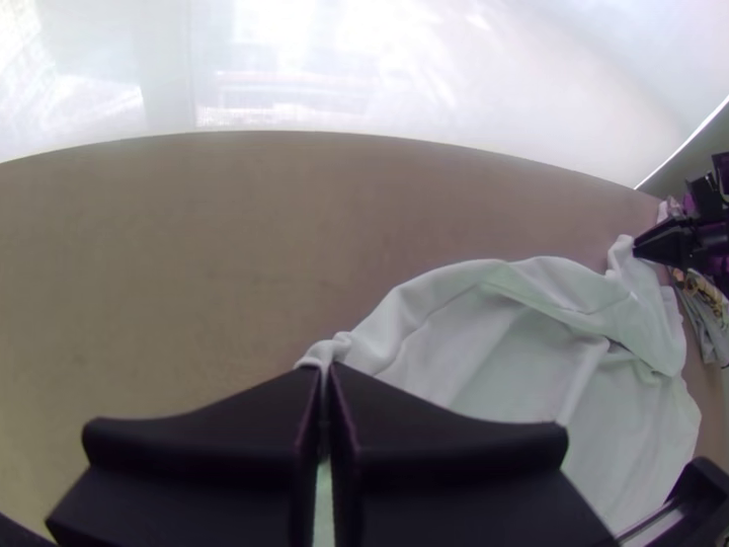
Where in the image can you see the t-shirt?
(459,345)

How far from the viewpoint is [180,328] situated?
19.3 centimetres

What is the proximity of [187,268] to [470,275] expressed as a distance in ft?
0.628

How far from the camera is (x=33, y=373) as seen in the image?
0.144 m

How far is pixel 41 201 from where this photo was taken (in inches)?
7.44

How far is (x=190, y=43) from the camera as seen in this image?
0.260m

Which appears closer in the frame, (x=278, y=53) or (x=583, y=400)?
(x=583, y=400)

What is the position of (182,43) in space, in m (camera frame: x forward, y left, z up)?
(0.257, 0.172, 0.234)

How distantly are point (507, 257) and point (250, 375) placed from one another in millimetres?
237

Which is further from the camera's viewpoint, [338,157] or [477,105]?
[477,105]

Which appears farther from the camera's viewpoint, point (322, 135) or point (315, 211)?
point (322, 135)

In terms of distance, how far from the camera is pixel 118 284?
0.624 ft

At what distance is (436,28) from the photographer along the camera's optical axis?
319mm

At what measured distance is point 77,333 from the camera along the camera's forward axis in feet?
0.548

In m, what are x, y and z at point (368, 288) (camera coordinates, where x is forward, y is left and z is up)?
(0.245, -0.003, -0.010)

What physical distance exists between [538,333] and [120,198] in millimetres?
347

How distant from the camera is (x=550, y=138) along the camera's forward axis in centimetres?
46.7
